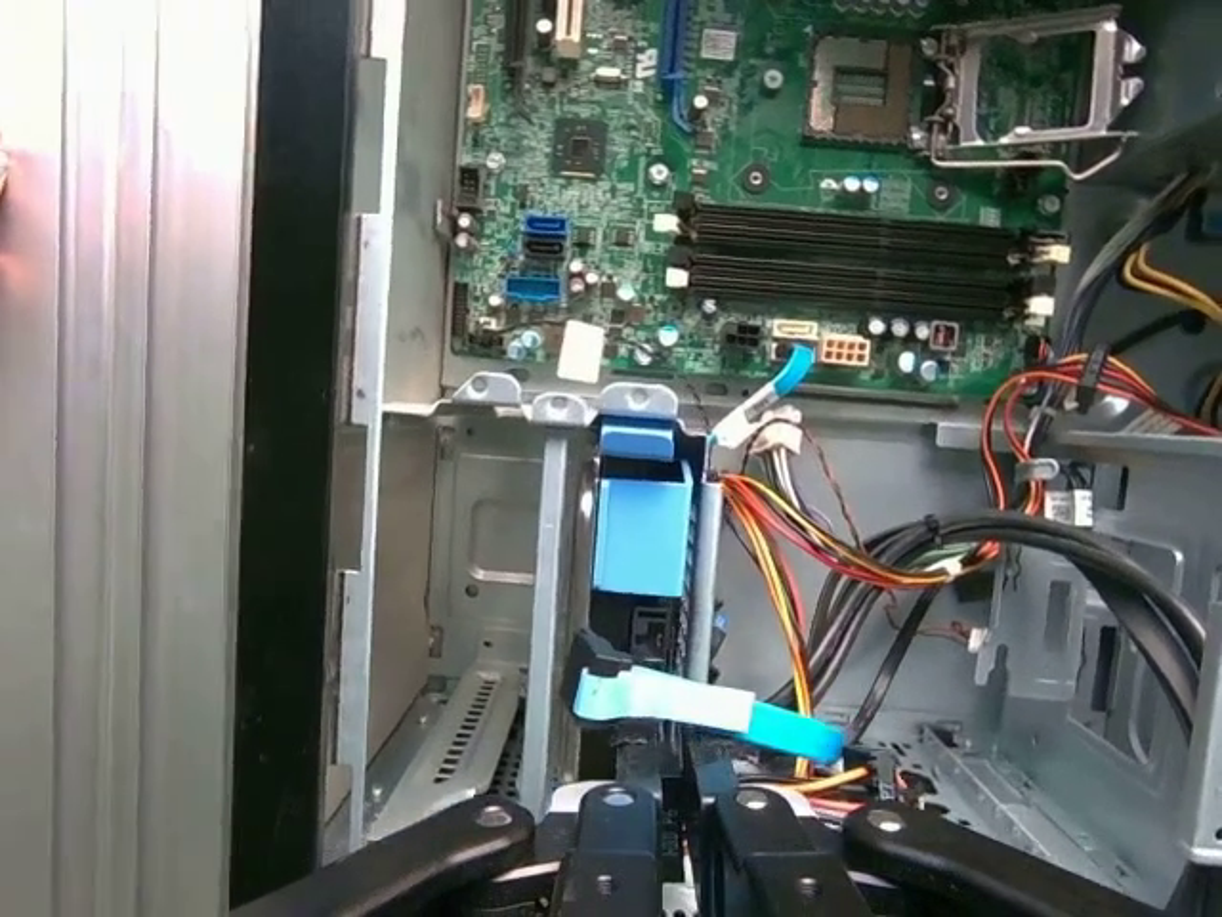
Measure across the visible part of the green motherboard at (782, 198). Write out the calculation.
Actual size ≈ 24.4 cm
Edge pixels: (455, 198), (1060, 198)
Apparent size = 1060 - 455 = 605 px
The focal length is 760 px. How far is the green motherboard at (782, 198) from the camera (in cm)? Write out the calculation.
Depth = focal length × actual size / apparent size = 760 × 24.4 / 605 = 30.7 cm
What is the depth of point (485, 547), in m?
0.34
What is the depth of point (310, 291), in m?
0.16
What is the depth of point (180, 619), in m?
0.34
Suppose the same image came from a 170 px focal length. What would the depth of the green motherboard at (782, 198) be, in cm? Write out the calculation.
Depth = focal length × actual size / apparent size = 170 × 24.4 / 605 = 6.9 cm
